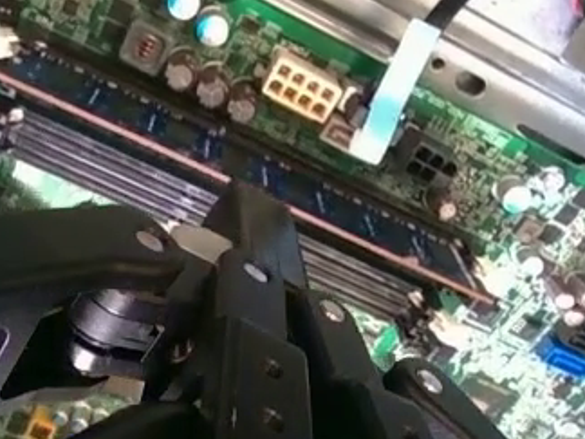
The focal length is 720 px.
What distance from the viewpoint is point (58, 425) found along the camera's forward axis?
0.788ft

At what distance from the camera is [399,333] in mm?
227

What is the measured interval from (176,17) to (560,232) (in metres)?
0.13

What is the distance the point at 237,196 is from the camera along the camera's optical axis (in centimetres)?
14.9

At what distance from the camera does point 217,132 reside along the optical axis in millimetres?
186

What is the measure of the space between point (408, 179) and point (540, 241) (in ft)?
0.15

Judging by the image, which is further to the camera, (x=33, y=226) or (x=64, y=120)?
(x=64, y=120)

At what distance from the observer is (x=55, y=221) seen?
0.10 m

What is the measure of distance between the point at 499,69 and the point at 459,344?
80 mm

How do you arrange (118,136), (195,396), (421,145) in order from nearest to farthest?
(195,396) → (118,136) → (421,145)

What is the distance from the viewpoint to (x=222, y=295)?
107 millimetres

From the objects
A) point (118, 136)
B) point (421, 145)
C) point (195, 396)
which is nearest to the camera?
point (195, 396)

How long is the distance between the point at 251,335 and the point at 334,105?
0.328 ft

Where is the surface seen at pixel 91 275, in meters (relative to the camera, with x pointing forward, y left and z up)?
(0.095, 0.027, -0.008)

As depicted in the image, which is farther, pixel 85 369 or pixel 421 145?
pixel 421 145

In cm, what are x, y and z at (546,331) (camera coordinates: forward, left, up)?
(23.9, -8.2, -3.7)

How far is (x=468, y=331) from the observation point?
0.24 m

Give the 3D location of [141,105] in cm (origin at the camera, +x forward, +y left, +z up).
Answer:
(17.6, 3.8, 2.8)

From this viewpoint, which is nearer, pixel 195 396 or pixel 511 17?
pixel 195 396

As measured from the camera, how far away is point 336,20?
0.20 m

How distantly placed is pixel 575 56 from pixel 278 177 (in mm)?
89

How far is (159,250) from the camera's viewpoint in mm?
111

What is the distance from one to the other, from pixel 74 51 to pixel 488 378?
0.17 metres
